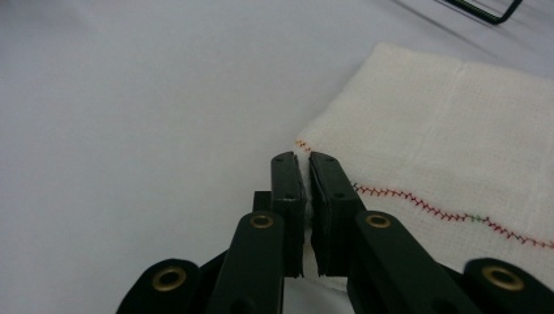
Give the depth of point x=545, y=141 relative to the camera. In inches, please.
4.4 in.
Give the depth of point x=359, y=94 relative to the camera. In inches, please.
5.5 in.
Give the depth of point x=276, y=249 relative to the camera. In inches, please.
2.3 in.
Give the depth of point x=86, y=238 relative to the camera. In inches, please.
5.1 in.
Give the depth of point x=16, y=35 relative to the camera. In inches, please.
7.9 in.
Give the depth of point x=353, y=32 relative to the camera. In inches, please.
7.5 in.
